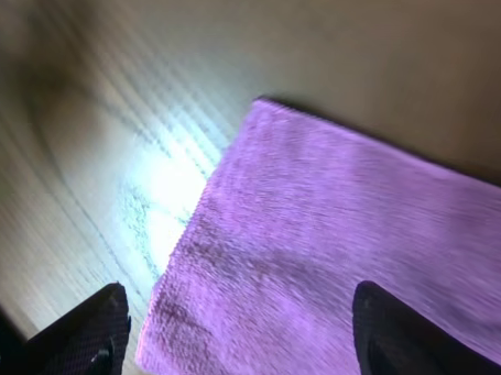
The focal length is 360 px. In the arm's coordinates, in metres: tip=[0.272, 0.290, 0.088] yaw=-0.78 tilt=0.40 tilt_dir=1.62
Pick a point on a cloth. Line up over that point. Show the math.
Cloth: at (328, 212)
Going straight down, the gripper lands at: (293, 214)
Error right in the image ≈ 0.018 m
Error up in the image ≈ 0.003 m
Image right, in the arm's axes = (cos(yaw), sin(yaw)) = (cos(-0.78), sin(-0.78)) = (0.711, -0.703)
Image up, in the arm's axes = (-sin(yaw), cos(yaw)) = (0.703, 0.711)
Move = error right × image right + error up × image up = 0.018 × (0.711, -0.703) + 0.003 × (0.703, 0.711) = (0.015, -0.011) m
New position = tip + move = (0.272, 0.290) + (0.015, -0.011) = (0.287, 0.279) m
Distance to move = √(0.015² + (-0.011)²) = 0.019 m
Lined up already (within 0.02 m)? 0.019 < 0.02, so yes
